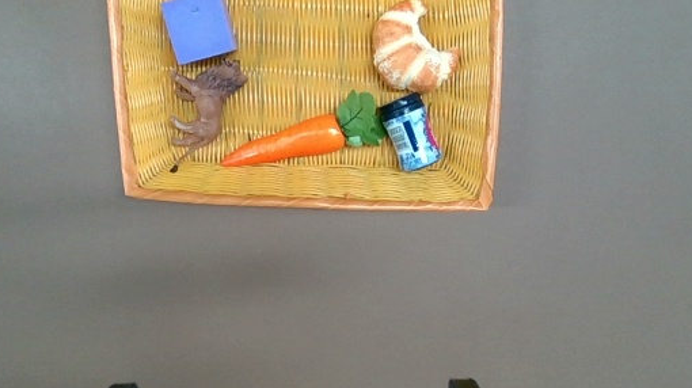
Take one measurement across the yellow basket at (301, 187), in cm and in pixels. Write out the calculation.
Actual size ≈ 39.4 cm
Edges: (113, 56), (500, 68)
Size in pixels = √((500 − 113)² + (68 − 56)²) = 387 px
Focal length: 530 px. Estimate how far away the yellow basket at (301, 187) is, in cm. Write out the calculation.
Distance from the camera = focal length × actual size / size in pixels = 530 × 39.4 / 387 = 54.0 cm
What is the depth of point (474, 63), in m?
0.562
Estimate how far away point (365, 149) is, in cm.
60.0
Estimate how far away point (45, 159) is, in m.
0.603
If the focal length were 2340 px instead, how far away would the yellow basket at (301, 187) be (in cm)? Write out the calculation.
Distance from the camera = focal length × actual size / size in pixels = 2340 × 39.4 / 387 = 238.2 cm
